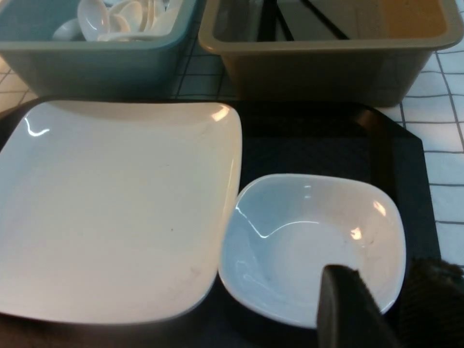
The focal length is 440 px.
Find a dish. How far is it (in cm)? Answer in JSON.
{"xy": [300, 241], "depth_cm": 35.1}
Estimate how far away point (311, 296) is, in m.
0.32
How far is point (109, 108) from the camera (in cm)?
47.1
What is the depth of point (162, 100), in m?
0.47
